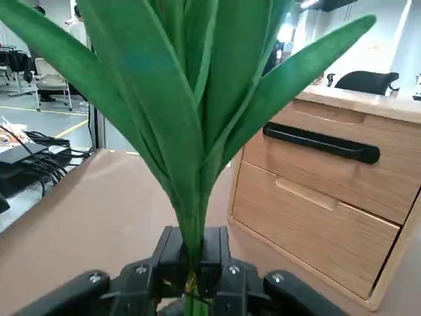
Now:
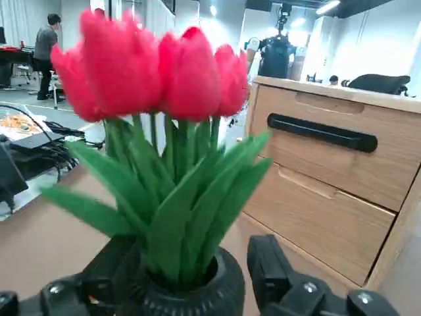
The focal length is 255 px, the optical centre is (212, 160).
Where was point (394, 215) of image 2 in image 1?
[398, 228]
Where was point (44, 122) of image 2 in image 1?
[24, 132]
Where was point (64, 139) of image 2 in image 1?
[47, 150]
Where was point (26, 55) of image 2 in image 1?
[4, 55]
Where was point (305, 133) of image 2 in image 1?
[304, 144]
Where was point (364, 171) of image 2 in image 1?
[366, 182]
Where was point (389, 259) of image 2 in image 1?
[394, 272]
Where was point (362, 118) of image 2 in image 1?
[363, 128]
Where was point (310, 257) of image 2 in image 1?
[311, 268]
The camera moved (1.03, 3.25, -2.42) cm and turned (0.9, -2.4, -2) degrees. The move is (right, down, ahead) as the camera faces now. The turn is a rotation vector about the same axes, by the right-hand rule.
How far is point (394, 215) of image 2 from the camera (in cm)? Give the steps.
Match in image 1: (398, 228)
Lens distortion: small
Without the rotation = (398, 228) rotated by (-0.9, 2.4, 2) degrees = (413, 241)
Disparity in y = 241 - 215 = 26 px
Pixels from centre = 241 - 160 = 81 px
Depth = (focal length * move down - pixels from centre * move ahead) / disparity = (255 * 3.25 - 81 * (-2.42)) / 26 = (828.75 - (-196.02)) / 26 = 1024.77 / 26 = 39.4 cm
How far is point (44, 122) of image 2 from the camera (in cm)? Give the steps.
Match in image 1: (24, 132)
Lens distortion: small
Without the rotation = (24, 132) rotated by (-0.9, 2.4, 2) degrees = (41, 131)
Disparity in y = 131 - 122 = 9 px, too small to triangulate
Estimated depth: about 84.4 cm
